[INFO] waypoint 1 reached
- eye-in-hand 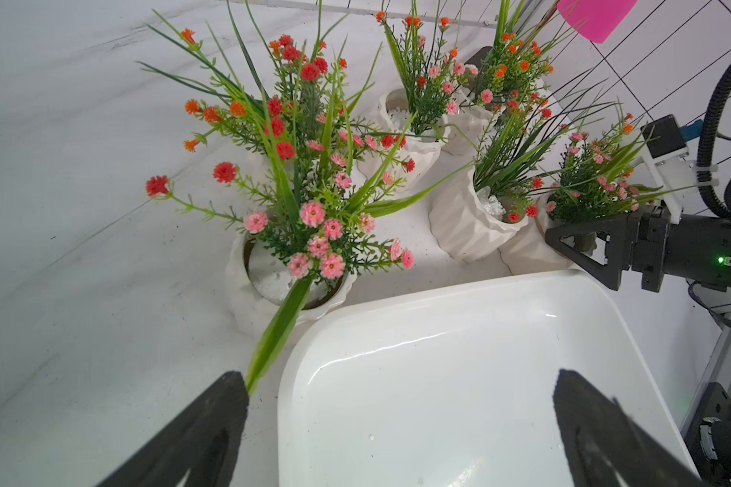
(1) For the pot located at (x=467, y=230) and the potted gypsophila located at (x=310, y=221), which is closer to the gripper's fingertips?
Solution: The potted gypsophila.
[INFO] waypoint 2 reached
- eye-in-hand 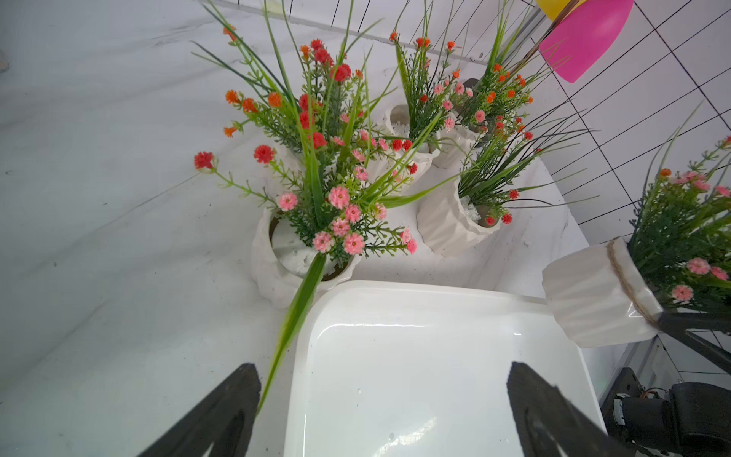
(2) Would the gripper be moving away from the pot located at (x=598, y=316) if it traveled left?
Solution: Yes.
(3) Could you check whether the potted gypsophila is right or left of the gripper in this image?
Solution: Right.
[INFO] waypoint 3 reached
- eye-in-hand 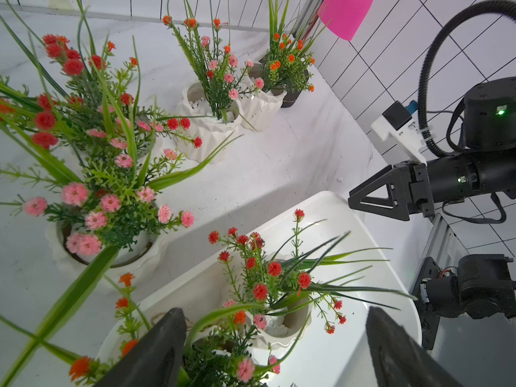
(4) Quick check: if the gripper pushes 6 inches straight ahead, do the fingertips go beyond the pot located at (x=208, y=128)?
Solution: No.
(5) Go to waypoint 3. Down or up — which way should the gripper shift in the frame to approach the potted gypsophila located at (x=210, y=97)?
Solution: Up.
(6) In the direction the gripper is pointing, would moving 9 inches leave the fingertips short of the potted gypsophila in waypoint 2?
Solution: No.
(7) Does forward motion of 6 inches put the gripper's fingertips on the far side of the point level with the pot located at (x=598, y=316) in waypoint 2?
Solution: Yes.
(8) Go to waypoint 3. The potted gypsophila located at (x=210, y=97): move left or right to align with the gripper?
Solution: Right.
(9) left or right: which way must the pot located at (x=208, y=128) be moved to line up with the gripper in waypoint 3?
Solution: Right.
